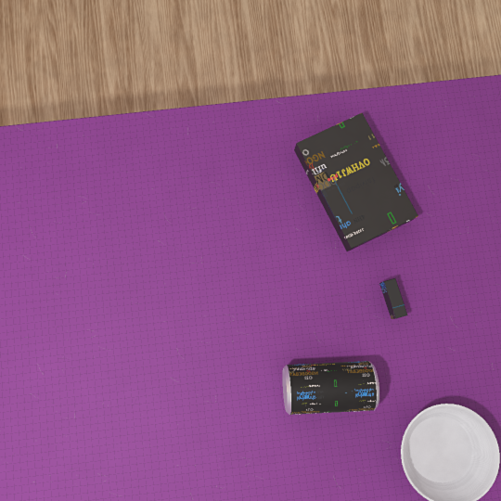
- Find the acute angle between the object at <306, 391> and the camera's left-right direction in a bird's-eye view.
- 3°
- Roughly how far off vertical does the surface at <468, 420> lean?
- 29°
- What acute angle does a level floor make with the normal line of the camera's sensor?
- 81°
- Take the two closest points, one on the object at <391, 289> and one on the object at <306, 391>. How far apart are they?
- 2.8 in
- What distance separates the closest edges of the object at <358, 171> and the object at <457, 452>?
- 9.4 in
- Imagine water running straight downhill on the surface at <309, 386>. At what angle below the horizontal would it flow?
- 9°
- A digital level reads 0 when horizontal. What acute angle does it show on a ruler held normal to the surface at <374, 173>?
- 90°
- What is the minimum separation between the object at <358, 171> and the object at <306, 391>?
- 6.2 in
